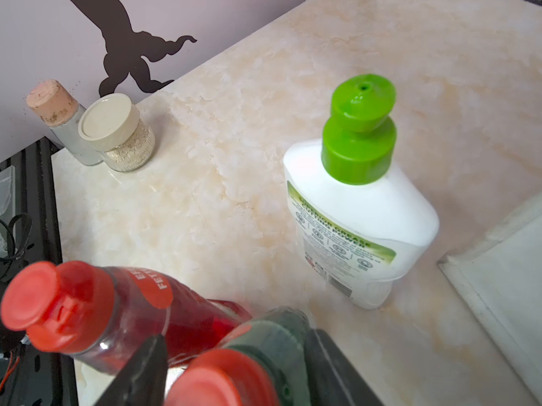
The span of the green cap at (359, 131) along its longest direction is 4.4 cm.
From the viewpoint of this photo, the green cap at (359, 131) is 11.0 cm away.
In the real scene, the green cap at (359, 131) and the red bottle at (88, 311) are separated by 11.9 cm, point to point.
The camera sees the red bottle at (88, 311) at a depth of 9.7 cm.
